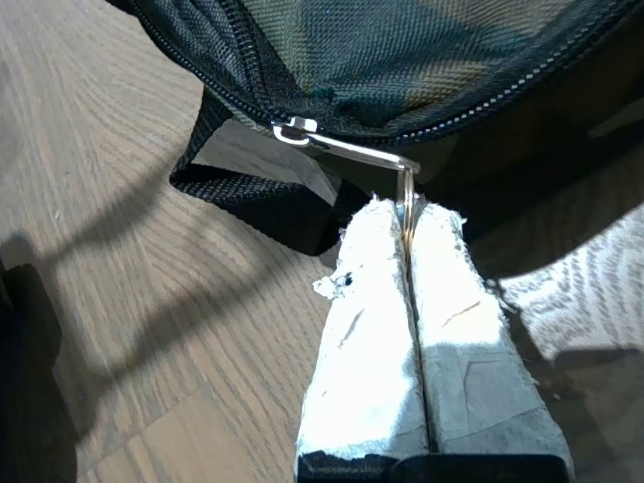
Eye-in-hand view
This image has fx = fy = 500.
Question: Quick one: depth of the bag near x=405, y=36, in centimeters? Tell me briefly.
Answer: The bag near x=405, y=36 is at a depth of 12.2 cm.

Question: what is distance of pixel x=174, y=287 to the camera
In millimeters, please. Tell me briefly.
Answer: The distance between the lens and pixel x=174, y=287 is 345 mm.

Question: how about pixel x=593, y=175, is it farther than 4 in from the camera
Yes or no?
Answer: Yes

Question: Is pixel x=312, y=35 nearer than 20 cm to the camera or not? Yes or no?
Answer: Yes

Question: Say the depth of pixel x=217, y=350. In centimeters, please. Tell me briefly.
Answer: The distance between the lens and pixel x=217, y=350 is 32.4 cm.

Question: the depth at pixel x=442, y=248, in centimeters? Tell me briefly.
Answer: The distance between the lens and pixel x=442, y=248 is 10.1 cm.

